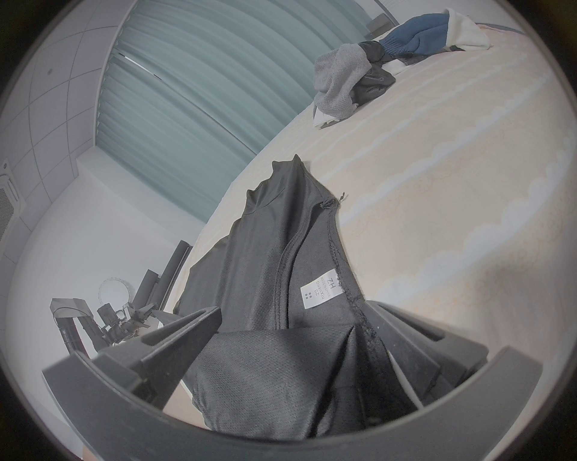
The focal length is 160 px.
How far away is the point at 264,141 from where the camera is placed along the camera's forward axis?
4.833ft

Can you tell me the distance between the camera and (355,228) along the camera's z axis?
11.9 cm

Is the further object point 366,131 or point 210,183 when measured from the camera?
point 210,183

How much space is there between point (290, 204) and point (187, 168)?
2223 millimetres

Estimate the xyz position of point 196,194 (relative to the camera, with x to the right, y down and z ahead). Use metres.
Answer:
(-1.361, -0.541, 2.065)

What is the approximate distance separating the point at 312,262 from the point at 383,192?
83 mm

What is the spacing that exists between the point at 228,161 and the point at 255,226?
175.0 centimetres

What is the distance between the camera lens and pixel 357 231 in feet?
0.379

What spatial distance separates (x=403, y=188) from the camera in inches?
3.99

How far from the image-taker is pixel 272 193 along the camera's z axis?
29.8 cm

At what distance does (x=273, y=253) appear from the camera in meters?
0.158

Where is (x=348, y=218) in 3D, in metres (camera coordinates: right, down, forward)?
(0.052, -0.010, 0.129)

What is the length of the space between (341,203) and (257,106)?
159.6cm

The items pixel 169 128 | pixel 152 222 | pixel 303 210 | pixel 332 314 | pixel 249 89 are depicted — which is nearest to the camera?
pixel 332 314

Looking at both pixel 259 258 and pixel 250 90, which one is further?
pixel 250 90

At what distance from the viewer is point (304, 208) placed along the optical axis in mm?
177

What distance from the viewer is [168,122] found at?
1.267 meters

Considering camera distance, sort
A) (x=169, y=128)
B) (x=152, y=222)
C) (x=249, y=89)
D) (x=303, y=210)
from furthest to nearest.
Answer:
(x=152, y=222)
(x=169, y=128)
(x=249, y=89)
(x=303, y=210)

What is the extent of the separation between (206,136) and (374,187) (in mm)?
1944

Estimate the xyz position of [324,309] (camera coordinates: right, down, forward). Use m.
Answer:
(0.024, 0.053, 0.097)

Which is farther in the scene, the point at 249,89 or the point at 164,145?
the point at 164,145

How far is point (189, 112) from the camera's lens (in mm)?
1228

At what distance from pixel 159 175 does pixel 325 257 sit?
8.561ft
